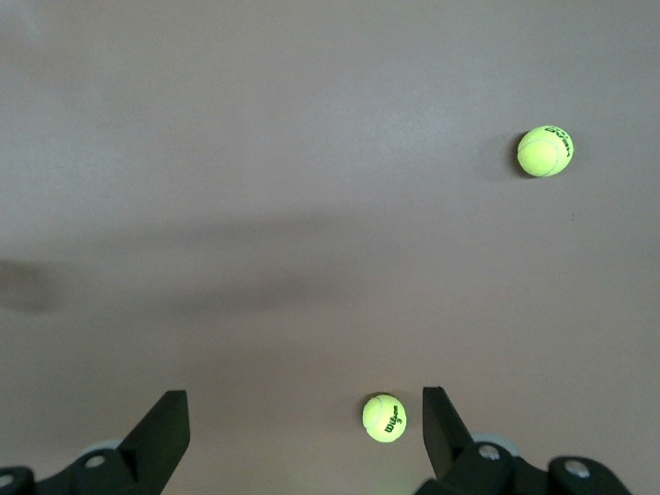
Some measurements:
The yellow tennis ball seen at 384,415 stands 60 mm high.
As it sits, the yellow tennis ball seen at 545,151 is 59 mm tall.
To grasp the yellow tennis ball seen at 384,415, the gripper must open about 64 mm.
